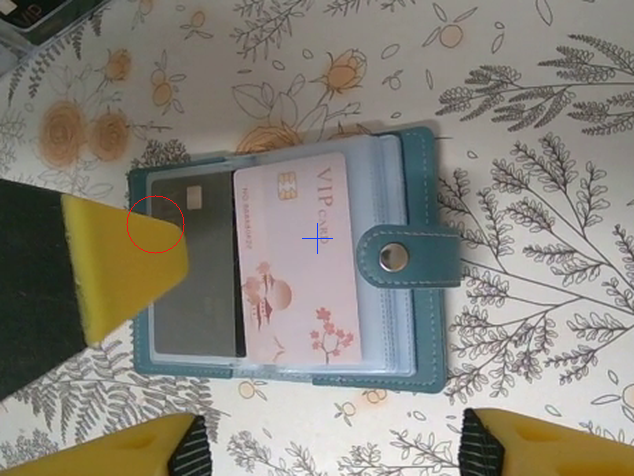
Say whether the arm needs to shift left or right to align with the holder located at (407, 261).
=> Right.
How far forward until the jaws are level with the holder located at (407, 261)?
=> 93 millimeters.
